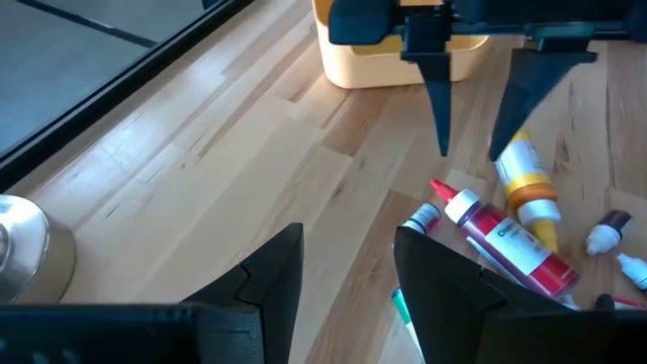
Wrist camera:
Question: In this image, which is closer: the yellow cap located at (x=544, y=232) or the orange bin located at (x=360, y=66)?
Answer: The yellow cap.

